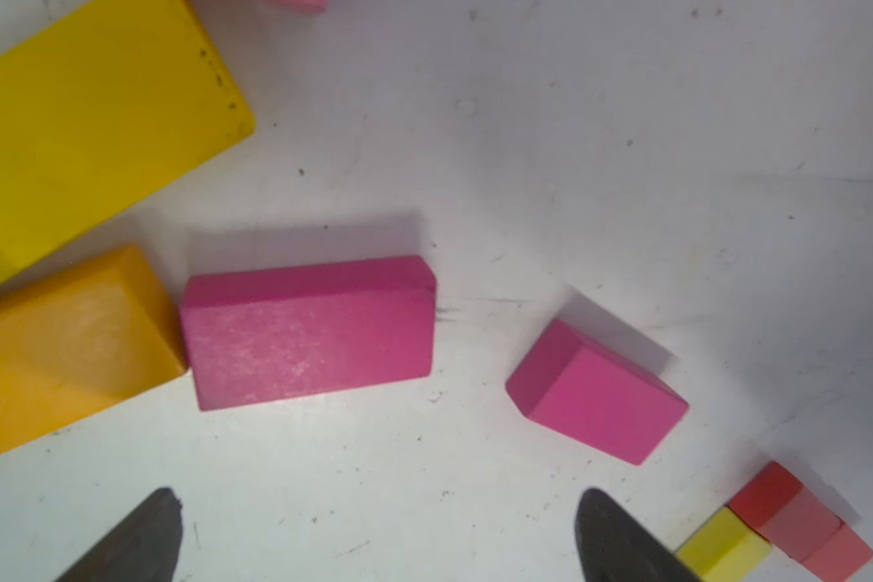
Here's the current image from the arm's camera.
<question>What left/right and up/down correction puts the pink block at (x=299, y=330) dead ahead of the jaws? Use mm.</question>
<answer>20 mm left, 28 mm up.</answer>
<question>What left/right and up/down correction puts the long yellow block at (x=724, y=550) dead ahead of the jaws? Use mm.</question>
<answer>160 mm right, 118 mm down.</answer>
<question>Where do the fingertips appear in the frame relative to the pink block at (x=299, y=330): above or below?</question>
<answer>Below.</answer>
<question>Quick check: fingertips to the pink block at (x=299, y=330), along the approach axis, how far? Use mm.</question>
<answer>About 24 mm.</answer>
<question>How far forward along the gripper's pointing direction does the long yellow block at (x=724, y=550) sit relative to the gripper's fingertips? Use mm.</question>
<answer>About 66 mm.</answer>
